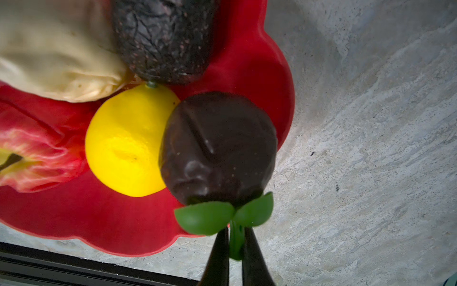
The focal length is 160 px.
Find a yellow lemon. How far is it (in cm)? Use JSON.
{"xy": [126, 129], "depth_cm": 9.5}
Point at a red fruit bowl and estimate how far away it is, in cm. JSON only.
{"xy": [126, 225], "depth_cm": 15.5}
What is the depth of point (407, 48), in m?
0.14
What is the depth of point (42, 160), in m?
0.10
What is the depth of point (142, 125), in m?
0.10
